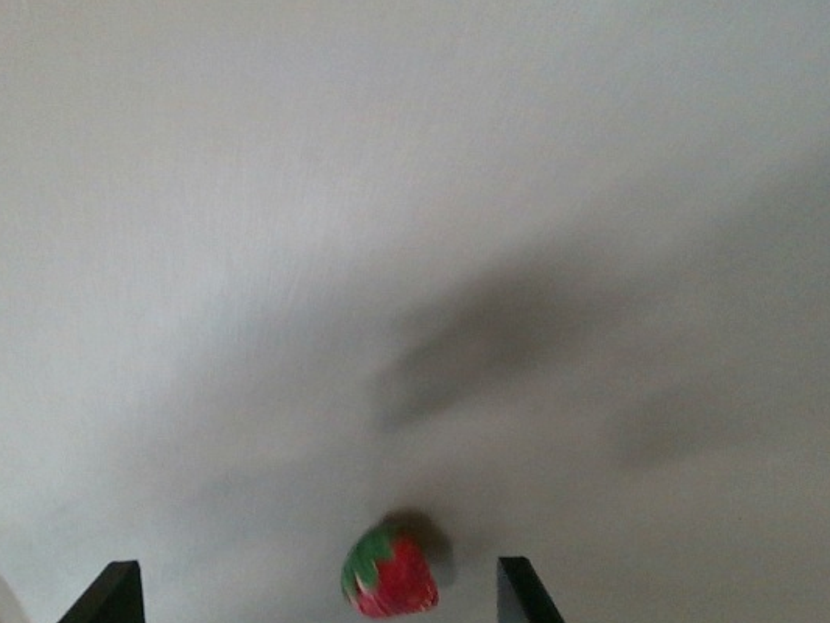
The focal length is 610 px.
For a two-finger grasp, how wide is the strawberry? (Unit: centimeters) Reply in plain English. The strawberry has a width of 3.3 centimetres.
